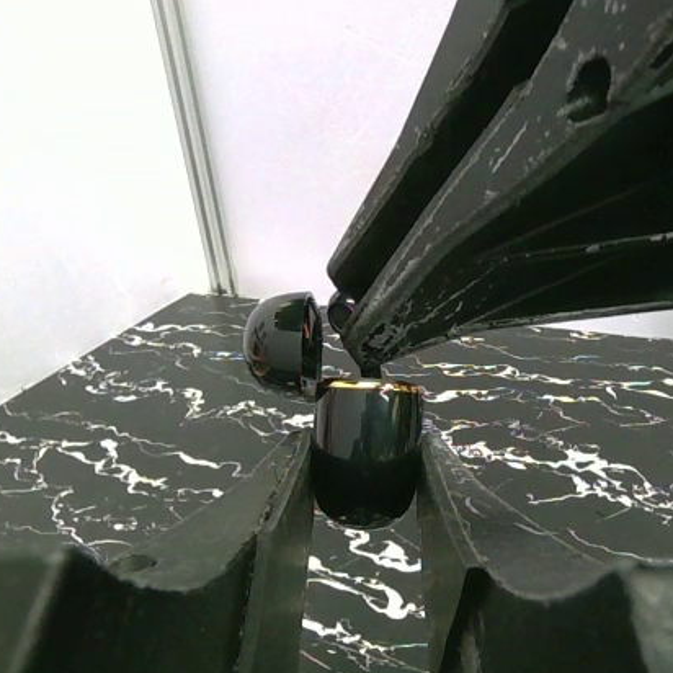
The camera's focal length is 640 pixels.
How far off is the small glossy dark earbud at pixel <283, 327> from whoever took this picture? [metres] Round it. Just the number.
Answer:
0.13
